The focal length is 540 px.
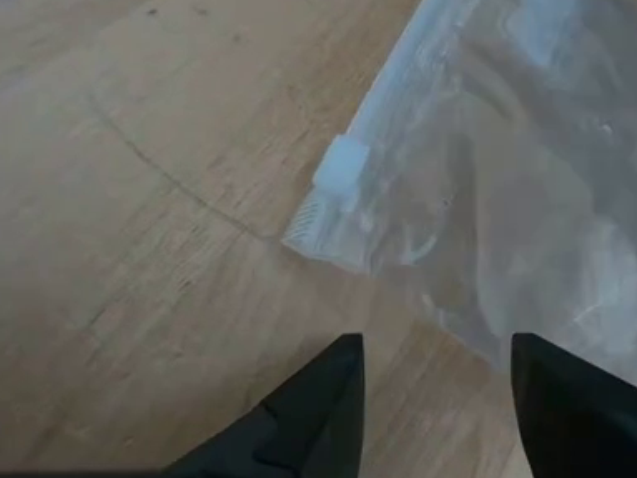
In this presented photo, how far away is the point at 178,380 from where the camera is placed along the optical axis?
85mm

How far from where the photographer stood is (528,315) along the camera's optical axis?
127 mm

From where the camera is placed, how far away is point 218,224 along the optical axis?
95mm

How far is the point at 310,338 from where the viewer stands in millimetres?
97

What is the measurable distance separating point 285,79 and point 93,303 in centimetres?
5.5

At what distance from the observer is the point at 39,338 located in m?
0.081

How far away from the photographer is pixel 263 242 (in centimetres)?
9.8

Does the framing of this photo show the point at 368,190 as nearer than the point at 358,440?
No

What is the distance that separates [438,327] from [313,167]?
43mm

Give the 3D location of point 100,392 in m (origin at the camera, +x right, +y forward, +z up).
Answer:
(-0.031, 0.081, -0.022)

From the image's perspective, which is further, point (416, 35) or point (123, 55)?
point (416, 35)

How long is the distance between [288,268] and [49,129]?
1.70 inches

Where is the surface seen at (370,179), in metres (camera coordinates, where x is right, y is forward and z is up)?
(0.011, 0.115, 0.013)

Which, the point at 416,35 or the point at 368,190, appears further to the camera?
the point at 416,35

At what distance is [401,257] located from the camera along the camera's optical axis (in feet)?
0.374

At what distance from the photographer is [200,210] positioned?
0.094 metres

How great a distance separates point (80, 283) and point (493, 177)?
97 mm

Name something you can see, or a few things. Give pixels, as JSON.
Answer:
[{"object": "clear plastic zip bag", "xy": [582, 243]}]
